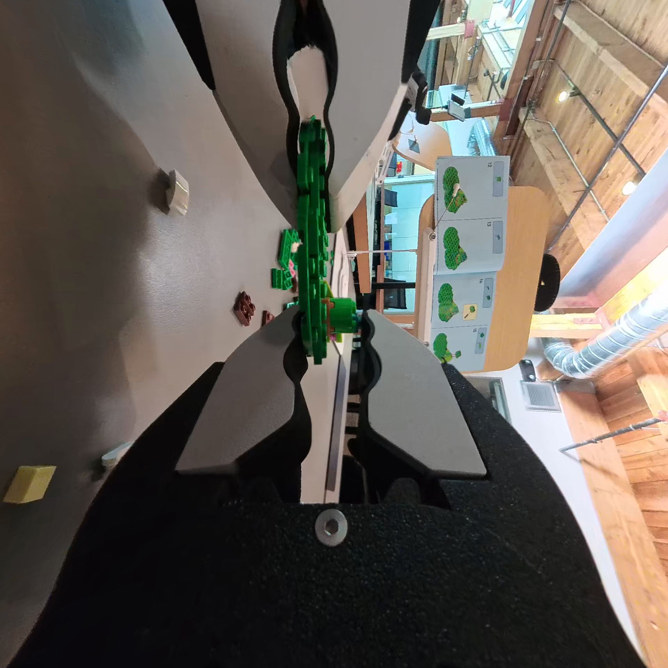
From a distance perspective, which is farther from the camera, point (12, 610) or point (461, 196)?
point (461, 196)

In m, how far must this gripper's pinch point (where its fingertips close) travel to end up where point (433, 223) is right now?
0.41

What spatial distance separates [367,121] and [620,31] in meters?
5.60

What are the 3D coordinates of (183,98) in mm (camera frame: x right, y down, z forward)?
(-69, -107, 127)

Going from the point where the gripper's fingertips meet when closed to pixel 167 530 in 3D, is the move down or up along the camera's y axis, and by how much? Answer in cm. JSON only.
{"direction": "down", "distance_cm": 4.6}

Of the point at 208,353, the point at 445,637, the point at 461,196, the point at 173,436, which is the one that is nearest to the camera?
the point at 445,637

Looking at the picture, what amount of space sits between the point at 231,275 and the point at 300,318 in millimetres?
79

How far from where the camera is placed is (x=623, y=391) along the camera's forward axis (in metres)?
3.12

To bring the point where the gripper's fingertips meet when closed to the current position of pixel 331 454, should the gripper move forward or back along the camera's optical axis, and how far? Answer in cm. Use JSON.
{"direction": "forward", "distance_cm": 36.4}

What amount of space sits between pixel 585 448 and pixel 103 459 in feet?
15.00

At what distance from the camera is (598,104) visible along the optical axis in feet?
11.62

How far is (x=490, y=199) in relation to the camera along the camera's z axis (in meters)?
0.47

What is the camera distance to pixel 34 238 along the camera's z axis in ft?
0.24

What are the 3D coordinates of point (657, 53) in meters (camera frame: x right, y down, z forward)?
(3.197, -2.777, 2.774)

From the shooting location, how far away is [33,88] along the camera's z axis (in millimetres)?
74

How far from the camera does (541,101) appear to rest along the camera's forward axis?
4.79 metres

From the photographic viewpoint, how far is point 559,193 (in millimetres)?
3790

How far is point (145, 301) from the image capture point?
0.11 meters

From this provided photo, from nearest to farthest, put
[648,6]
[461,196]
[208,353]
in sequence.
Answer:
[208,353] → [461,196] → [648,6]

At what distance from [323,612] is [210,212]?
0.16m

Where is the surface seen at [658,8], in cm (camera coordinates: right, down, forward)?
(317.8, -318.4, 274.5)

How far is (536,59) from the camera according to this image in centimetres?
451.9

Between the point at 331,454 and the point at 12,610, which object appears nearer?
the point at 12,610

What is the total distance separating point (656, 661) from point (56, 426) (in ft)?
15.12

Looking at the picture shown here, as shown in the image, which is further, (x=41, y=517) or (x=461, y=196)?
(x=461, y=196)

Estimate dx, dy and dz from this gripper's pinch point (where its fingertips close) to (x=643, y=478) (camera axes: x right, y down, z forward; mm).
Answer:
(3182, 1493, 2739)
